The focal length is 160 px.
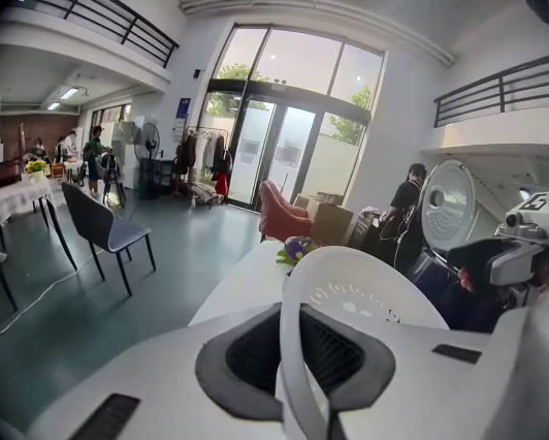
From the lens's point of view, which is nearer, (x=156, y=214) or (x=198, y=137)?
(x=156, y=214)

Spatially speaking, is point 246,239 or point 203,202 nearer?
point 246,239

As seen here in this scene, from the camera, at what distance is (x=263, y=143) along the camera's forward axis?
2.998m

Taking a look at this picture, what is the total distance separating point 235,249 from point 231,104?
2989mm

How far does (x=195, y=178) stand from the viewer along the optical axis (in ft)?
10.756

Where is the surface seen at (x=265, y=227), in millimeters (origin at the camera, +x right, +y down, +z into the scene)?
(-99, 86, 1734)

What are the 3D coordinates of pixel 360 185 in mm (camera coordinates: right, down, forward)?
(1625, -677, 2666)

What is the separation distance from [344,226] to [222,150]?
246.4 centimetres

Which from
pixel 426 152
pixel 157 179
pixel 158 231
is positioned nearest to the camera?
pixel 158 231

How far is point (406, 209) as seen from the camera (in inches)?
52.69

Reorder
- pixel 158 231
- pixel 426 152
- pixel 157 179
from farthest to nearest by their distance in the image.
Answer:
pixel 157 179
pixel 426 152
pixel 158 231

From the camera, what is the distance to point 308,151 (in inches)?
114.31

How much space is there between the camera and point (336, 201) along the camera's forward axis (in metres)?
1.819

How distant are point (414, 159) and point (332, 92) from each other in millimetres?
2105

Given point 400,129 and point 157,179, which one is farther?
point 157,179

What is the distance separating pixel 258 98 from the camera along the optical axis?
2.734 m

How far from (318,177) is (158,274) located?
9.761ft

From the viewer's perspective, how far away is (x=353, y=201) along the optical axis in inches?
108.94

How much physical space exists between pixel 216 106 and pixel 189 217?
2475 mm

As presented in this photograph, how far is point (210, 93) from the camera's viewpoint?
2.828 meters

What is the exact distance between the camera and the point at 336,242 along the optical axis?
2.027 meters

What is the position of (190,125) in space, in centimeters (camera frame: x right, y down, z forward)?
(-178.1, -197.9, 282.3)

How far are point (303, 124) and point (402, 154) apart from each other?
2.041 m
